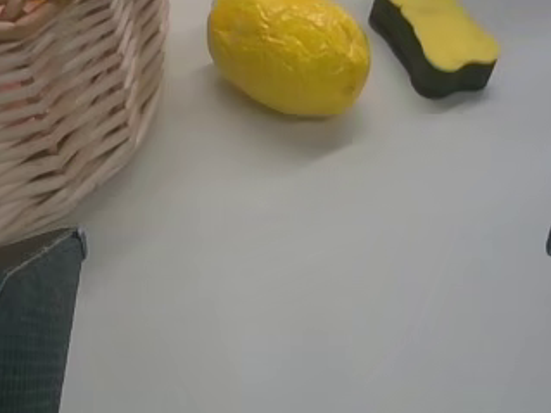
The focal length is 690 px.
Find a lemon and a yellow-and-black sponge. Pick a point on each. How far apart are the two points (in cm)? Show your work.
Lemon: at (285, 45), depth: about 26.6 cm
Yellow-and-black sponge: at (443, 49), depth: about 30.3 cm
Offset in the image plane: about 7.3 cm
Depth offset = 30.3 - 26.6 = 3.7 cm
Distance = sqrt(offset in the image plane^2 + depth offset^2) = sqrt(7.3^2 + 3.7^2) = 8.2 cm
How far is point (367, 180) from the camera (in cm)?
28.5
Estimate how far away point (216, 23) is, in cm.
28.1
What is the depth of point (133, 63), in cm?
24.3
